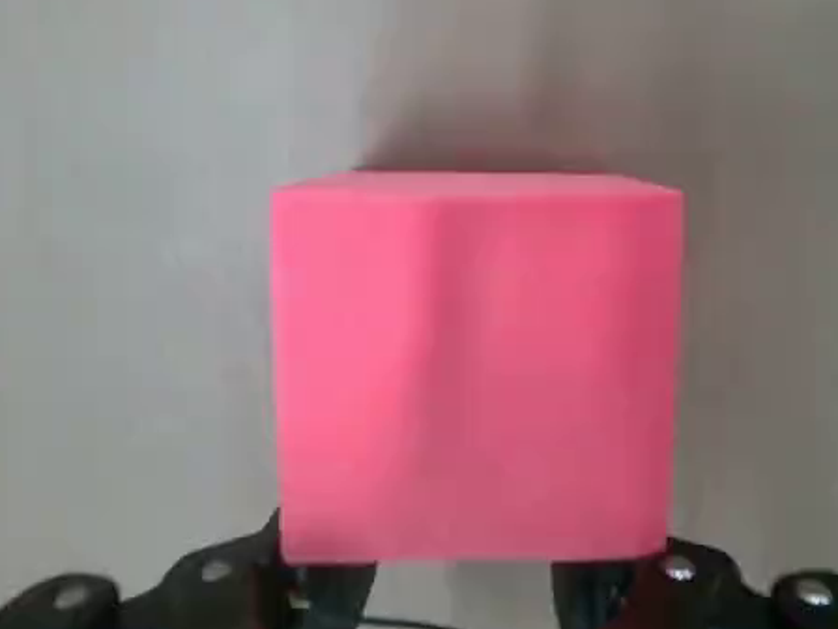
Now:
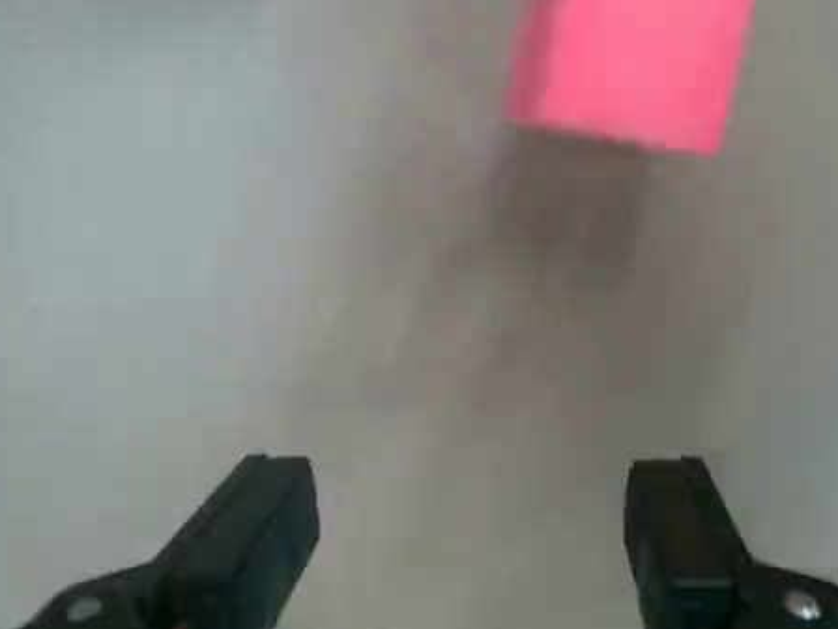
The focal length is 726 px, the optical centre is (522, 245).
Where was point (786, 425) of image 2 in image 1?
out of view
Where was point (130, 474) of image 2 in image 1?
[123, 306]
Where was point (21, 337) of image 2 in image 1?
out of view
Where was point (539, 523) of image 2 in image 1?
[818, 218]
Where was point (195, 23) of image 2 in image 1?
out of view
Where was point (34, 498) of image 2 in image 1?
[6, 378]
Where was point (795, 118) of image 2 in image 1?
out of view
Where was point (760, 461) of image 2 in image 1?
out of view
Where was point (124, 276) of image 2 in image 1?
out of view
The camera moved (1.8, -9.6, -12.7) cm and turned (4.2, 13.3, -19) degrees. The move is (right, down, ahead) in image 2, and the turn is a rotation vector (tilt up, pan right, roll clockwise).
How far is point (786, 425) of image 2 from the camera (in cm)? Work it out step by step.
In image 1: out of view, so can't triangulate
Estimated depth ≈ 33.2 cm
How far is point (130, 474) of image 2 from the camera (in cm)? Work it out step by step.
In image 1: (123, 306)
Lens distortion: small
Without the rotation = (123, 306) rotated by (-4.2, -13.3, 19) degrees = (-140, 185)
Parallax in y = 185 - 474 = -289 px
Pixels from centre = 185 - 245 = -60 px
Depth = (focal length × move down - pixels from centre × move ahead) / parallax = (726 × (-9.6) - (-60) × (-12.7)) / (-289) = (-6969.6 - 762) / (-289) = -7731.6 / (-289) = 26.8 cm
